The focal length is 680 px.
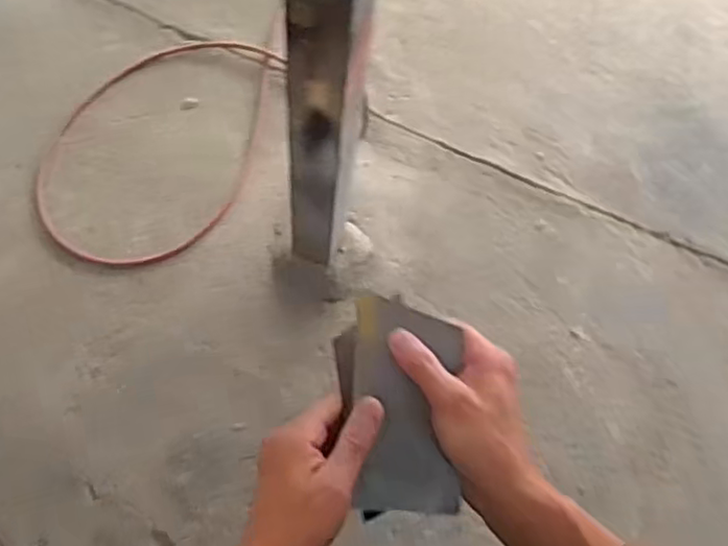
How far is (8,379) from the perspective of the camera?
1.506m

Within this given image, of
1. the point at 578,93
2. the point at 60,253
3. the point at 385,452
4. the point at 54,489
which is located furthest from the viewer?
the point at 578,93

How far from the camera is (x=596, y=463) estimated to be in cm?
151.7

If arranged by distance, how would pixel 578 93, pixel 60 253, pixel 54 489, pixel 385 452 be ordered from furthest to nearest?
1. pixel 578 93
2. pixel 60 253
3. pixel 54 489
4. pixel 385 452

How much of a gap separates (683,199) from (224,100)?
114.8 cm

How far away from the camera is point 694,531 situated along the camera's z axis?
58.63 inches

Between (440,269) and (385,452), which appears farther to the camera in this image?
(440,269)

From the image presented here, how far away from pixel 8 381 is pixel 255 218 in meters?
0.688

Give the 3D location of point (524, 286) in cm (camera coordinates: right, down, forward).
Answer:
(37.0, 3.1, 162.3)

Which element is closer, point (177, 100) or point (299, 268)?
point (299, 268)

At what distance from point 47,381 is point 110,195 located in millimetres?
473

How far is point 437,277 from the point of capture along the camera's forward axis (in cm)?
162.4

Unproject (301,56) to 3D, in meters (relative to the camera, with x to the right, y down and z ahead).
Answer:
(-0.089, -0.303, 0.944)

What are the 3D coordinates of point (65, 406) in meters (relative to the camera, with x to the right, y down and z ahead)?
(-0.672, 0.301, 1.478)

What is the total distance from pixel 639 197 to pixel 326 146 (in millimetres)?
919

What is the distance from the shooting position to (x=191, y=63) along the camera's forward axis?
175.0 centimetres

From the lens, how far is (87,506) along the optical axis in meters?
1.396

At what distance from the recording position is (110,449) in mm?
1446

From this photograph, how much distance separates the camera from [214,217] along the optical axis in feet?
5.337

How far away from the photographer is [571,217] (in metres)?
1.657

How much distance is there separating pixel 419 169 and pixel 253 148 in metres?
0.425

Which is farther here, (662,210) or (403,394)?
(662,210)

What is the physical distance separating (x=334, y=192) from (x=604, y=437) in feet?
2.624
